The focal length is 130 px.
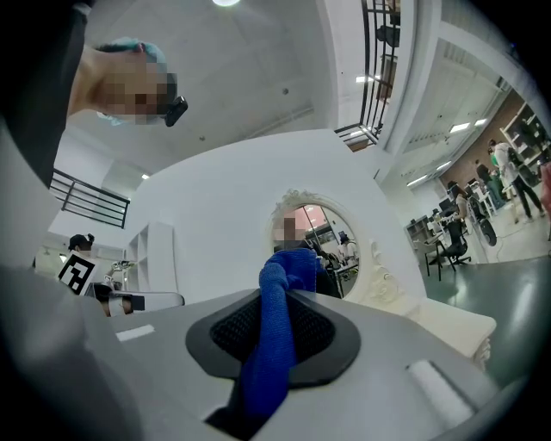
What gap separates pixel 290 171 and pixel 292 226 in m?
0.376

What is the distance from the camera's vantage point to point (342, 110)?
10.725ft

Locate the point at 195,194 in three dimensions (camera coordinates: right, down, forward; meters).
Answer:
(-0.779, -0.282, 1.130)

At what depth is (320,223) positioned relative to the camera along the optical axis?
2.360 ft

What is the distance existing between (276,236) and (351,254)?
1.424 feet

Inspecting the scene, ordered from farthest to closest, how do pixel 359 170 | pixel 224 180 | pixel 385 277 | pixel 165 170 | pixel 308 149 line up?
pixel 165 170 > pixel 224 180 > pixel 308 149 > pixel 359 170 > pixel 385 277

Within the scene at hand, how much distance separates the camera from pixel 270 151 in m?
0.966

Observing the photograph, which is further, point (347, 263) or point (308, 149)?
point (308, 149)

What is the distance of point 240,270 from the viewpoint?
77.5cm

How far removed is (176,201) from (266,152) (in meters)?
1.092

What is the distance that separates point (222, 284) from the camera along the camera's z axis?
2.616ft

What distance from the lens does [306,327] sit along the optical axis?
66mm

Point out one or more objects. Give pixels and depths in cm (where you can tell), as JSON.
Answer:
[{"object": "blue cloth", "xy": [278, 336], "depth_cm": 6.5}, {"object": "mirror", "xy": [323, 238]}]

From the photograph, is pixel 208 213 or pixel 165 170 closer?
pixel 208 213

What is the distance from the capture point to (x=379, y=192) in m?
0.634

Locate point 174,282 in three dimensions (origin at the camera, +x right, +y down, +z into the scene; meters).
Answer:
(-0.893, 0.529, 0.920)

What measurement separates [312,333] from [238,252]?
0.799 m

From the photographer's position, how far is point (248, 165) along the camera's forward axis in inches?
38.98
